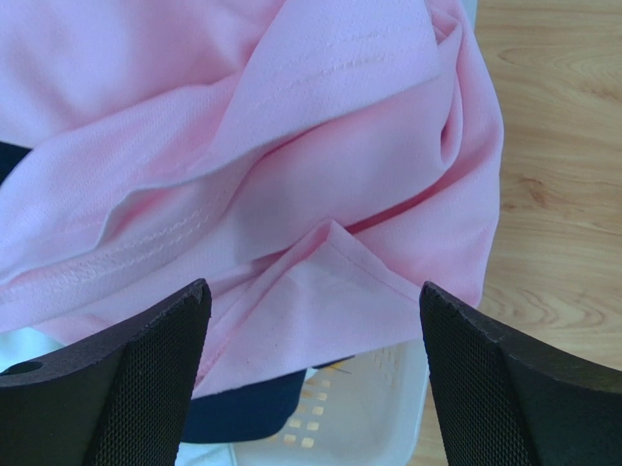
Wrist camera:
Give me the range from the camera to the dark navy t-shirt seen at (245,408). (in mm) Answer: 205
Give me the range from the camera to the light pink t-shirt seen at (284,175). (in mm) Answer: 159
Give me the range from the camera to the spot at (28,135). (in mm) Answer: 150
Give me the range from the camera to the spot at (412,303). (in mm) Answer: 181
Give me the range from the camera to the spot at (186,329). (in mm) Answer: 120
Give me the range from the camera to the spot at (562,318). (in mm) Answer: 284
